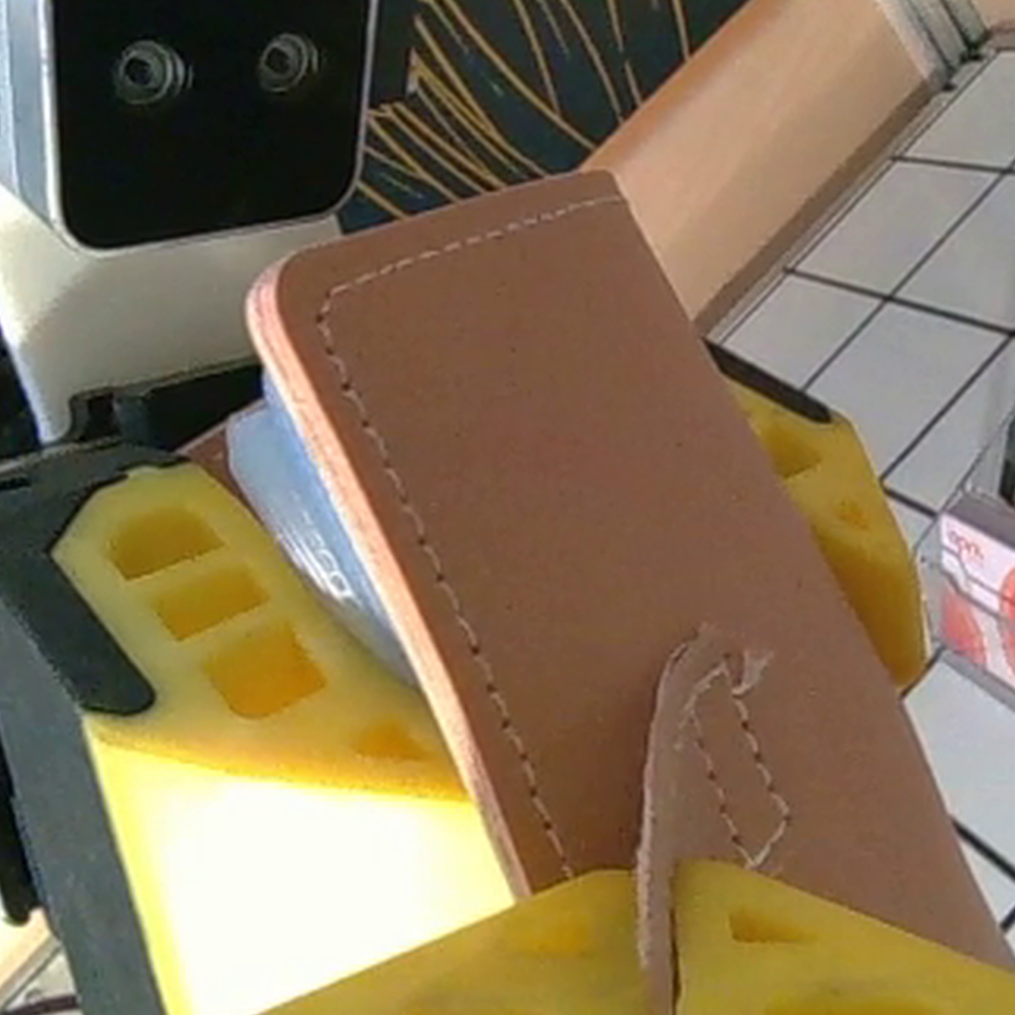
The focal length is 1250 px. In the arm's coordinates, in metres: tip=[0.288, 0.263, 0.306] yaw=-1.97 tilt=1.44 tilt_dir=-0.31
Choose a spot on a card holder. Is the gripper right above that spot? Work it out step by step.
Card holder: at (542, 560)
Where the gripper would land: below the picture
Offset right in the picture ≈ 0.006 m
Offset up in the picture ≈ 0.018 m
Picture right, in the arm's axes = (cos(yaw), sin(yaw)) = (cos(-1.97), sin(-1.97)) = (-0.389, -0.921)
Picture up, in the arm's axes = (-sin(yaw), cos(yaw)) = (0.921, -0.389)
Move = offset right × picture right + offset up × picture up = 0.006 × (-0.389, -0.921) + 0.018 × (0.921, -0.389) = (0.014, -0.013) m
Goal = tip + move = (0.288, 0.263) + (0.014, -0.013) = (0.302, 0.250) m
Length of the move = √(0.014² + (-0.013)²) = 0.019 m
Lined up (within 0.02 m)? 0.019 < 0.02, so yes
